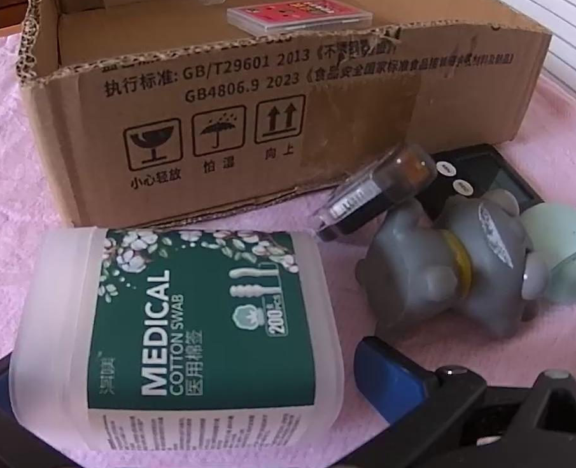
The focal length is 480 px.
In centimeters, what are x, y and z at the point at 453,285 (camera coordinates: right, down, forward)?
(5.2, 1.6, 14.3)

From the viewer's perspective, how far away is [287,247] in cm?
13.6

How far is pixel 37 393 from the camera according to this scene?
0.316 feet

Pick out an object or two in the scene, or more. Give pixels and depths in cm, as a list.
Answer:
- cardboard box (276,107): 16.9 cm
- cotton swab tub (177,342): 10.9 cm

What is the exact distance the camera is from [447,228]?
163 mm

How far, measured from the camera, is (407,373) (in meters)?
0.110

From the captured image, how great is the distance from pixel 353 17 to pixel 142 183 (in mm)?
210

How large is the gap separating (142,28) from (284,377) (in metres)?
0.273

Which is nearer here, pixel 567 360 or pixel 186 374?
pixel 186 374

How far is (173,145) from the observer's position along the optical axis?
0.528 ft

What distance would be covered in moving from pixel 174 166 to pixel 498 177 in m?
0.163

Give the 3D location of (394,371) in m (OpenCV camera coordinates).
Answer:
(0.028, 0.034, 0.115)

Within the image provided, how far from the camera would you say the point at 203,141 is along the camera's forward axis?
0.543 feet

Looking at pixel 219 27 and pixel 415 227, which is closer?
pixel 415 227

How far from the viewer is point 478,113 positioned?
22.5 centimetres

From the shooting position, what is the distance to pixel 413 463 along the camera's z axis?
0.223ft

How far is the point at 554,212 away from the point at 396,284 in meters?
0.104

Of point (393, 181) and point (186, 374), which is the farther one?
point (393, 181)
